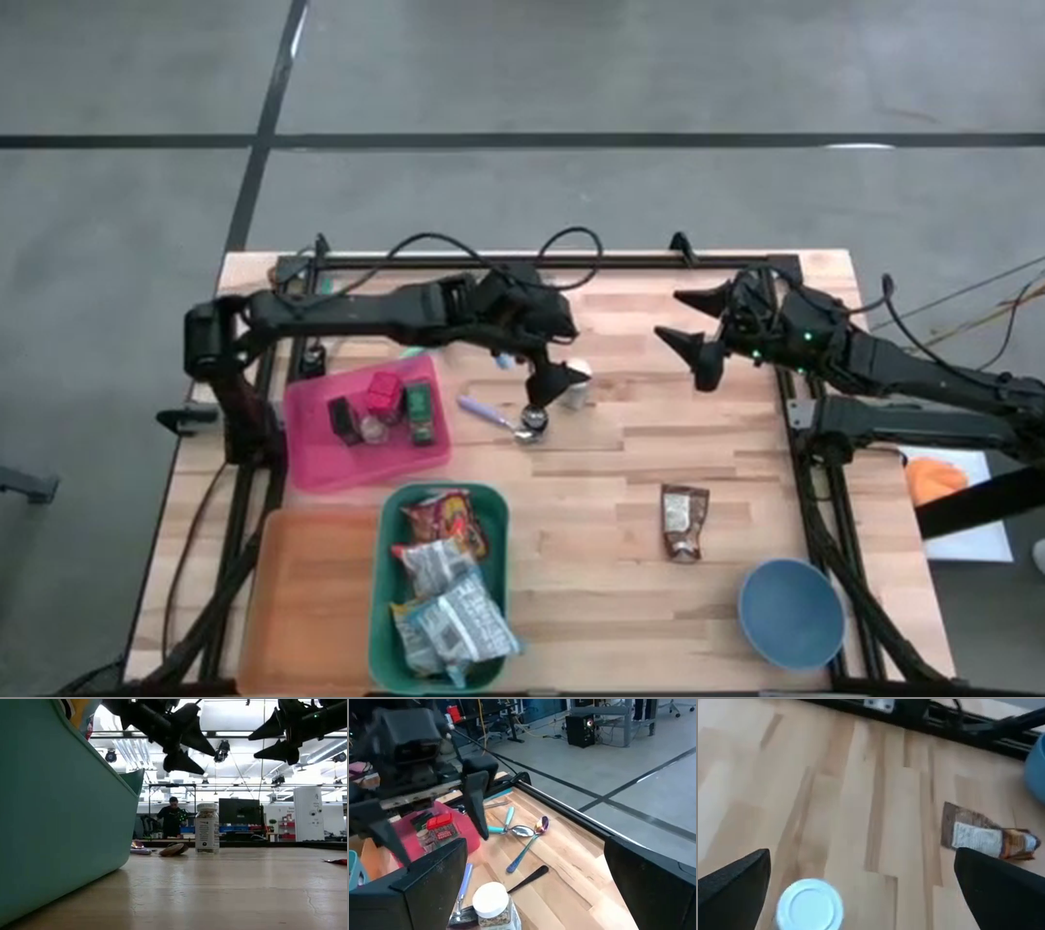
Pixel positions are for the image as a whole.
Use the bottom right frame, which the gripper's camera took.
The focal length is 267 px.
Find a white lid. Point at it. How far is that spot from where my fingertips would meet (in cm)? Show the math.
Where the fingertips would meet: pixel (863, 859), depth ~ 11.0 cm
White lid: pixel (810, 908), depth ~ 17.7 cm
Ahead = object depth - fingertip depth = 17.7 - 11.0 = 6.7 cm
Right of the fingertips ~ -2.9 cm
Down from the fingertips ~ 4.5 cm
Straight-line distance = sqrt(ahead**2 + right**2 + down**2) = sqrt(6.7**2 + (-2.9)**2 + 4.5**2) = 8.6 cm
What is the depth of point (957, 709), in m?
0.490
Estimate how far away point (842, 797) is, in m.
0.364
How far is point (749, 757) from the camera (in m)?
0.371
